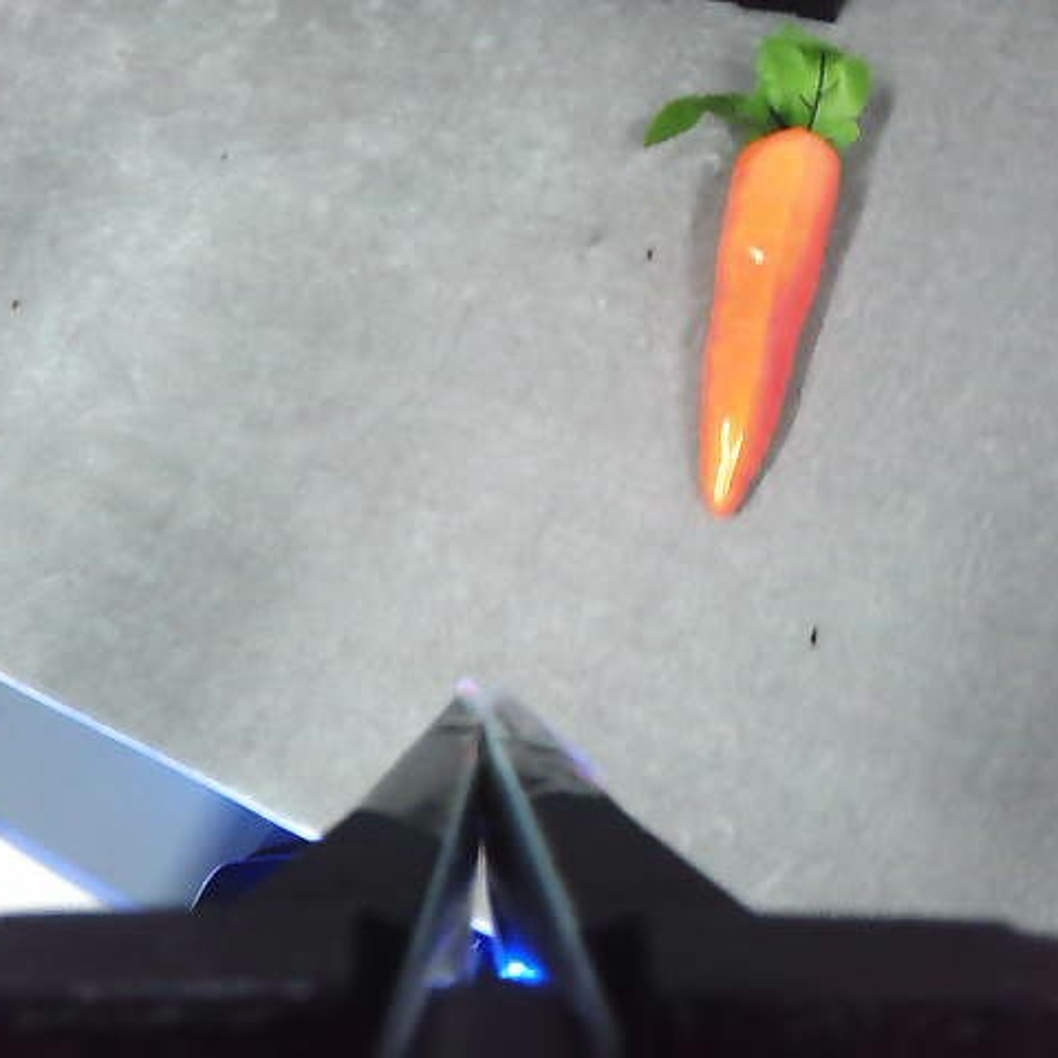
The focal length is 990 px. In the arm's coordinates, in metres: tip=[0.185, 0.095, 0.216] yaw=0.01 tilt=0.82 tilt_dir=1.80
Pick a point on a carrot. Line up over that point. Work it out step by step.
Carrot: pixel (803, 111)
Where the gripper would land: (620, 869)
Offset right in the image: about 0.083 m
Offset up in the image: about 0.261 m
Image right, in the arm's axes = (cos(yaw), sin(yaw)) = (cos(0.01), sin(0.01)) = (1.000, 0.010)
Image up, in the arm's axes = (-sin(yaw), cos(yaw)) = (-0.010, 1.000)
Move = offset right * image right + offset up * image up = 0.083 * (1.000, 0.010) + 0.261 * (-0.010, 1.000) = (0.080, 0.262) m
Target = tip + move = (0.185, 0.095) + (0.080, 0.262) = (0.265, 0.357) m
Length of the move = sqrt(0.080^2 + 0.262^2) = 0.274 m
Lined up before the move (within 0.02 m)? 0.274 >= 0.02, so no
